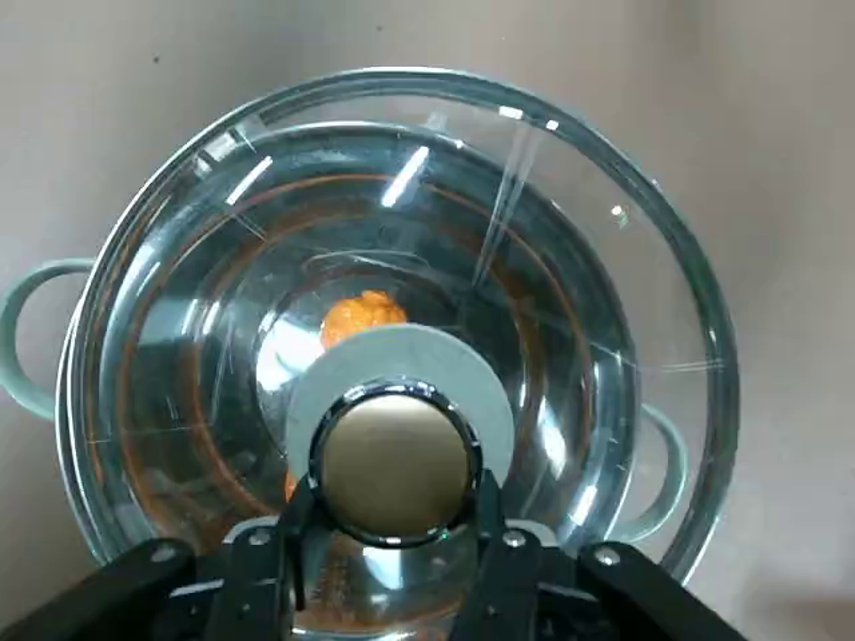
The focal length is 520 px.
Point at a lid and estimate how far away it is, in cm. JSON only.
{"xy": [422, 226], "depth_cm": 22.7}
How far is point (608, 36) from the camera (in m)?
0.344
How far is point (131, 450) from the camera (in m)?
0.196
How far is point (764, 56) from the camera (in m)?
0.355
